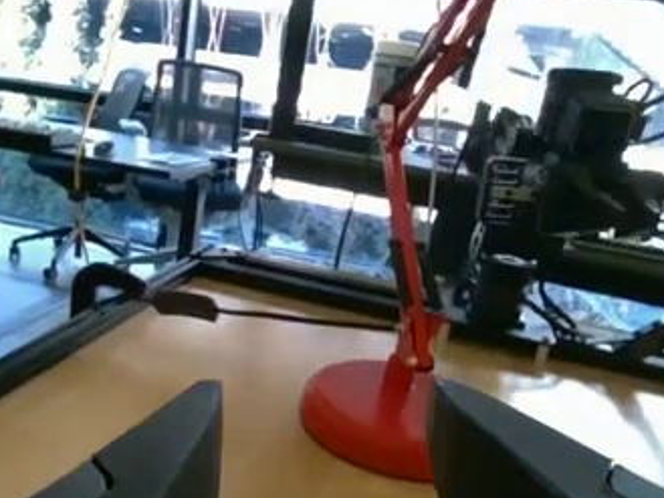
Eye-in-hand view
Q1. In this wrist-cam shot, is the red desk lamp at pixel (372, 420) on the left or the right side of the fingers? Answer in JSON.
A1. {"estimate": "right"}

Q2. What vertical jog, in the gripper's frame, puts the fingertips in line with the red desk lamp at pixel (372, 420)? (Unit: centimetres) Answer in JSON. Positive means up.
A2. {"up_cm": -19.4}

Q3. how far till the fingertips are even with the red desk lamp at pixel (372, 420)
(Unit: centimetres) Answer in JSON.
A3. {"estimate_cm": 32.1}

